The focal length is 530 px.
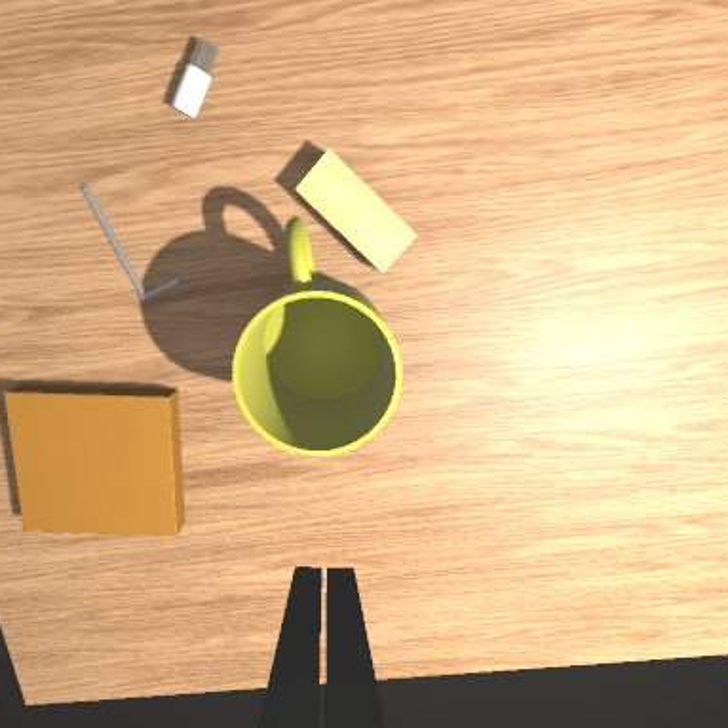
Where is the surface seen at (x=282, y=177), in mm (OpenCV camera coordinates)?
(-51, -114, 334)

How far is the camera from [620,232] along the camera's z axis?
351mm

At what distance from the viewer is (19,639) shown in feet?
1.294

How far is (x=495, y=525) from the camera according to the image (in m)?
0.390

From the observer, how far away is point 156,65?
31.7cm

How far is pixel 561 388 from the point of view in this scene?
0.371 metres

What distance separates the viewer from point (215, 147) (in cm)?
32.8

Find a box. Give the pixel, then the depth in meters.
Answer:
(97, 459), 0.343 meters

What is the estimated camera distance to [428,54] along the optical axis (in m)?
0.324

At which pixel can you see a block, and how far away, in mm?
(356, 211), 319 mm

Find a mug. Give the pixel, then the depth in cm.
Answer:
(316, 362), 35.5 cm

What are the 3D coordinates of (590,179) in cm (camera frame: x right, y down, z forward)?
(13.7, -11.1, 34.3)

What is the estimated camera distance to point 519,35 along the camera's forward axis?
12.78 inches

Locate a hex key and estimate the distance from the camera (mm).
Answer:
(122, 255), 334 mm

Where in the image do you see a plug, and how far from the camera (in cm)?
[196,78], 30.8 cm

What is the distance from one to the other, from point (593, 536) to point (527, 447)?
0.292 ft
